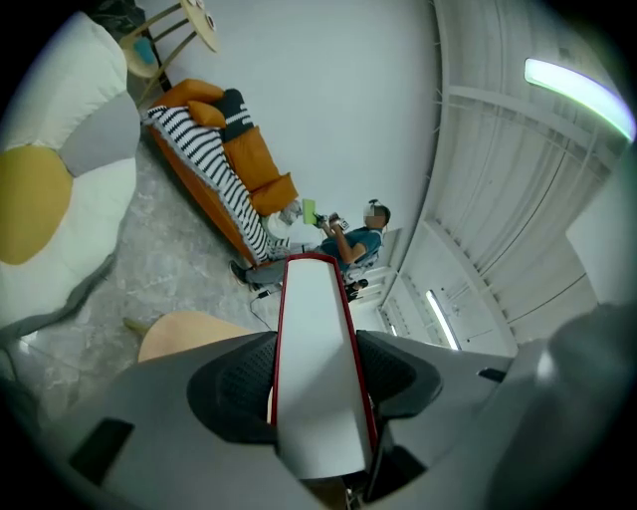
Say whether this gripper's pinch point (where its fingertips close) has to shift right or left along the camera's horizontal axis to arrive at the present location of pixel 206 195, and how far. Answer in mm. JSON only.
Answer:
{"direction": "left", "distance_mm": 779}

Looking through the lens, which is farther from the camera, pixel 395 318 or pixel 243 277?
pixel 395 318

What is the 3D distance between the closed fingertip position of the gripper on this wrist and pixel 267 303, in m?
2.083

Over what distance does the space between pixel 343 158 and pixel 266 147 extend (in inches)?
32.96

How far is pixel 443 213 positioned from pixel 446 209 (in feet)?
0.324

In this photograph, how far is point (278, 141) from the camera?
124.2cm

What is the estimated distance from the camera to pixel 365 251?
47.96 inches

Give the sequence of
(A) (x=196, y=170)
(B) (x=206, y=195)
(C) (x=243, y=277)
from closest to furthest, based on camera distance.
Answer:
(A) (x=196, y=170)
(B) (x=206, y=195)
(C) (x=243, y=277)

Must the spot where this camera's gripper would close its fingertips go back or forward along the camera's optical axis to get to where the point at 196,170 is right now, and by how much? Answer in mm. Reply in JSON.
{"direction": "forward", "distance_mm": 615}

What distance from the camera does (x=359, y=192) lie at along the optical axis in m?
1.859

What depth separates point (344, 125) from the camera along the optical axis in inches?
47.60

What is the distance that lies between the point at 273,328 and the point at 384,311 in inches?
181.18

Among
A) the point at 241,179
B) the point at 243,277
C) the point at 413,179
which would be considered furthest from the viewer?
the point at 413,179

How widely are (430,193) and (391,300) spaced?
3942 millimetres

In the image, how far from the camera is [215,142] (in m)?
0.851

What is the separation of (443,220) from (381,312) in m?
4.170

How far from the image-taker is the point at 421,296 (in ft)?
10.255

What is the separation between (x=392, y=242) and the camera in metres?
3.009

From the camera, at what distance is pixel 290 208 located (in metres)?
1.707

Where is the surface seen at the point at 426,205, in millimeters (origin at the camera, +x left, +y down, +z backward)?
(-1734, -834, -2016)

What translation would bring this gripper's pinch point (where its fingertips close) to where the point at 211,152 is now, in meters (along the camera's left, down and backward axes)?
(0.751, -0.795, -0.692)

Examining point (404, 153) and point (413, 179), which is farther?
point (413, 179)

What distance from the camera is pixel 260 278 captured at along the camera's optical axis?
1.364m

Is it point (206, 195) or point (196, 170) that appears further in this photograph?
point (206, 195)

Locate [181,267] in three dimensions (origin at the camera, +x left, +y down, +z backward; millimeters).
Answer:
(929, 64, -827)

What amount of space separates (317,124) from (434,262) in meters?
2.888

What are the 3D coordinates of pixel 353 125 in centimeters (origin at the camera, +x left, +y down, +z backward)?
(-37.3, -135.8, -121.7)
